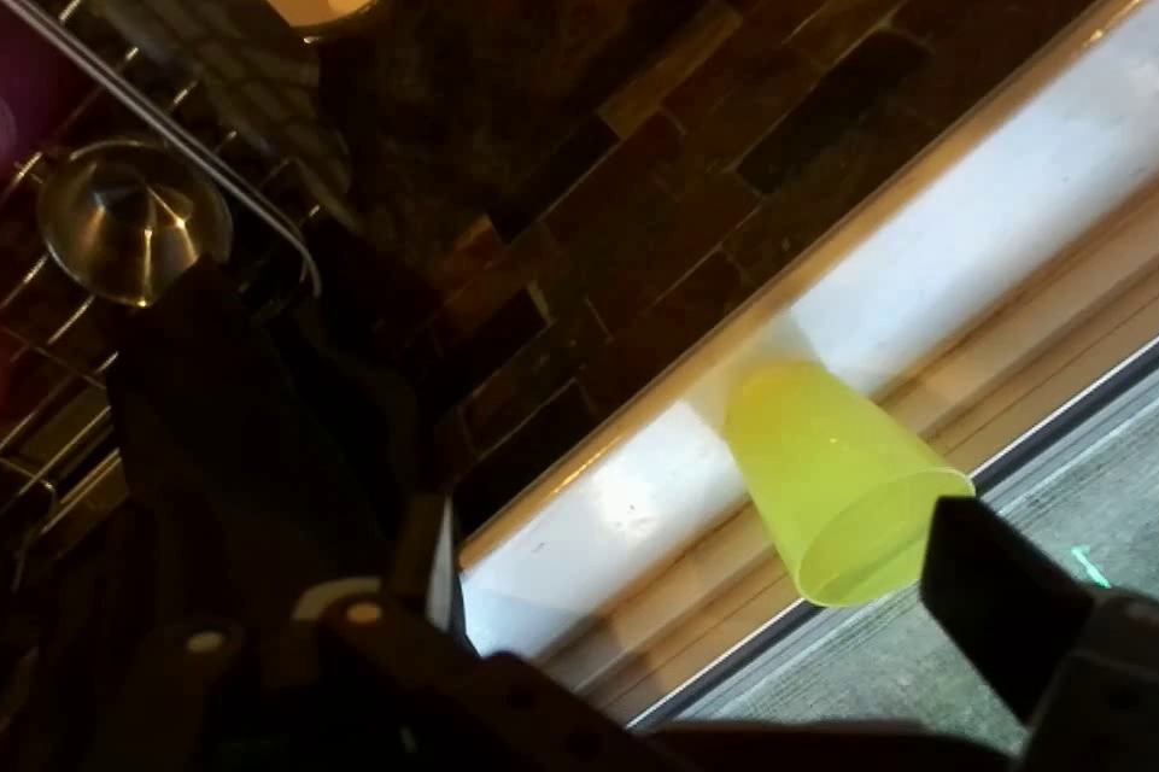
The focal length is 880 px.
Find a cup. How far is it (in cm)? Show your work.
Location: (846, 478)
Endpoints: (777, 548), (882, 411)
Size in the image = sqrt((882 - 777)**2 + (548 - 411)**2) = 173 px
Physical size ~ 6.6 cm
Distance = focal length * physical size / size in the image = 880 * 6.6 / 173 = 33.6 cm
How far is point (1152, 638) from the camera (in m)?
0.110
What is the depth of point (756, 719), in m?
0.478
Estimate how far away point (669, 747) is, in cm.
9.2
